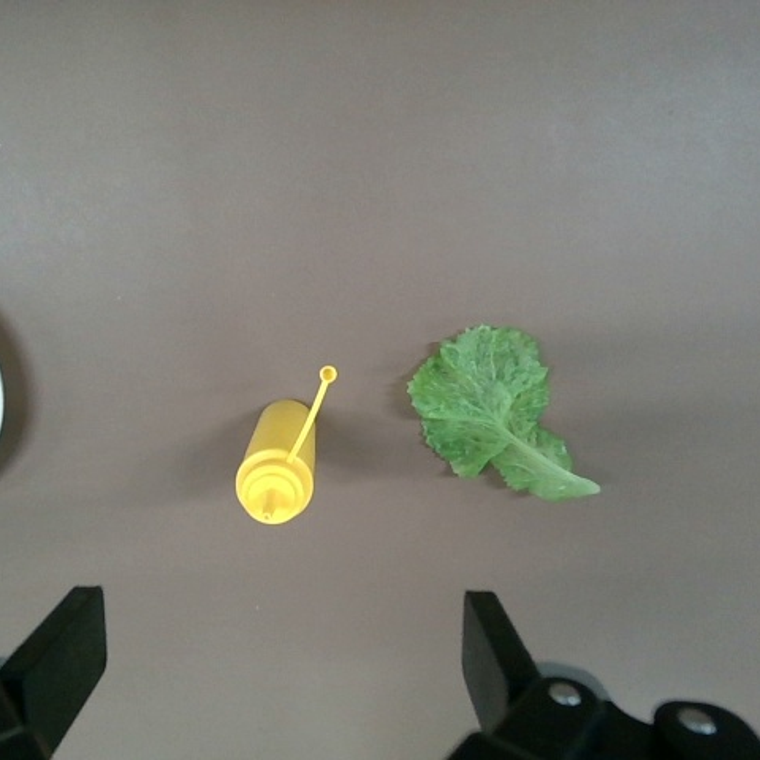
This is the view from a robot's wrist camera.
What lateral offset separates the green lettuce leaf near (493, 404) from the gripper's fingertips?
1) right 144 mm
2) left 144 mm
1) right 144 mm
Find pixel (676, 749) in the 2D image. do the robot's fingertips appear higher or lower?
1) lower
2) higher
2) higher
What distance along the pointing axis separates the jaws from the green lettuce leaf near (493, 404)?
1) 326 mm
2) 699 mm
1) 326 mm
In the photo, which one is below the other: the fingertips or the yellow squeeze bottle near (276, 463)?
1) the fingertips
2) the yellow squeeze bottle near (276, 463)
1) the fingertips
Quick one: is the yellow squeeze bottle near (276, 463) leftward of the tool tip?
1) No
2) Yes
2) Yes
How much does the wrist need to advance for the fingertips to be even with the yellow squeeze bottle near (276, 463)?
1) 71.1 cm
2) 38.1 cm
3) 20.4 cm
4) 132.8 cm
3) 20.4 cm
